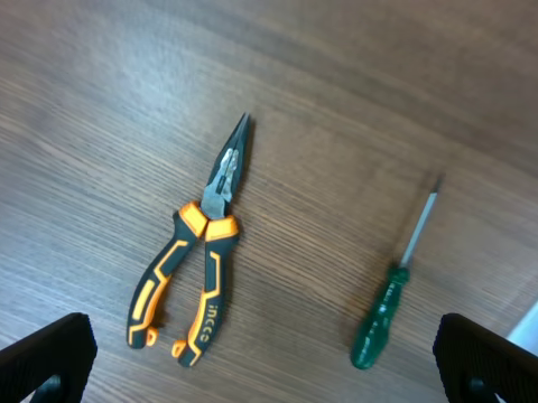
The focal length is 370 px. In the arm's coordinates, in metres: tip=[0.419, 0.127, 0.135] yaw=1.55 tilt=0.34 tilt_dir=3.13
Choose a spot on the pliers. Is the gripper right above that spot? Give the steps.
Pliers: pixel (195, 218)
Going straight down, the gripper lands at: (267, 227)
Offset right in the picture ≈ -0.044 m
Offset up in the picture ≈ 0.009 m
Picture right, in the arm's axes = (cos(yaw), sin(yaw)) = (cos(1.55), sin(1.55)) = (0.021, 1.000)
Picture up, in the arm's axes = (-sin(yaw), cos(yaw)) = (-1.000, 0.021)
Move = offset right × picture right + offset up × picture up = -0.044 × (0.021, 1.000) + 0.009 × (-1.000, 0.021) = (-0.010, -0.044) m
Target = tip + move = (0.419, 0.127) + (-0.010, -0.044) = (0.409, 0.083) m
Length of the move = √((-0.010)² + (-0.044)²) = 0.045 m
Lined up (within 0.02 m)? 0.045 ≥ 0.02, so no
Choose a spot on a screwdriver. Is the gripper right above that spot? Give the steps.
Screwdriver: pixel (372, 337)
Going straight down, the gripper lands at: (267, 227)
Offset right in the picture ≈ 0.069 m
Offset up in the picture ≈ -0.069 m
Picture right, in the arm's axes = (cos(yaw), sin(yaw)) = (cos(1.55), sin(1.55)) = (0.021, 1.000)
Picture up, in the arm's axes = (-sin(yaw), cos(yaw)) = (-1.000, 0.021)
Move = offset right × picture right + offset up × picture up = 0.069 × (0.021, 1.000) + (-0.069) × (-1.000, 0.021) = (0.070, 0.068) m
Target = tip + move = (0.419, 0.127) + (0.070, 0.068) = (0.489, 0.195) m
Length of the move = √(0.070² + 0.068²) = 0.098 m
Lined up (within 0.02 m)? 0.098 ≥ 0.02, so no
